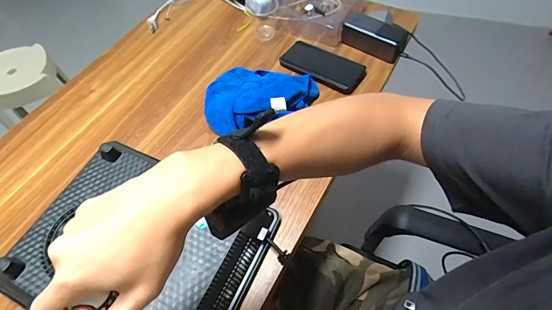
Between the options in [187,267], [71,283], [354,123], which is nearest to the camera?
[71,283]

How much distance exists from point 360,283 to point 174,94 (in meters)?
0.52

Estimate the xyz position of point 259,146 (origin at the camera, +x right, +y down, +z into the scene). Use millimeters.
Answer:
(-14, -7, 280)

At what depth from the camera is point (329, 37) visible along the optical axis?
2.479 ft

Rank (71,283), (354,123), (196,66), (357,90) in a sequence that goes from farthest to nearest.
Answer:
(196,66) > (357,90) > (354,123) > (71,283)

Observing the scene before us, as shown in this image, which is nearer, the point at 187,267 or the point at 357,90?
the point at 187,267

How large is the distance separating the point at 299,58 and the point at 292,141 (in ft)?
1.55

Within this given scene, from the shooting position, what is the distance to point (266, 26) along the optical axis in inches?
31.35

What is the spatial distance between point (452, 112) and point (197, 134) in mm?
454

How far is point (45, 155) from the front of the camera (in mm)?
638

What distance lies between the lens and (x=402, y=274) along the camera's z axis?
631mm

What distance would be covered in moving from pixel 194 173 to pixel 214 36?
64.4 centimetres

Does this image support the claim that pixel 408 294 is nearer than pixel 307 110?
No

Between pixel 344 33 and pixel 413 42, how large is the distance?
0.507 feet

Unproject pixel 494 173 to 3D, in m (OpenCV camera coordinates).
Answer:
(0.188, 0.016, 0.290)

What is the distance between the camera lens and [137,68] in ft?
2.45

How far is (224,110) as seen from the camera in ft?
1.97

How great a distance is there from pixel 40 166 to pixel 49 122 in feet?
0.35

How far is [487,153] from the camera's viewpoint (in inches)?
11.30

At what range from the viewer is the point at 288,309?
2.123 ft

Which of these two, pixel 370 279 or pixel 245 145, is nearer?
pixel 245 145

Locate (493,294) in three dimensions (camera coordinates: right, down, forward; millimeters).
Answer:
(199, 128, 310)

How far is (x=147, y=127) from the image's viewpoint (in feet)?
2.14
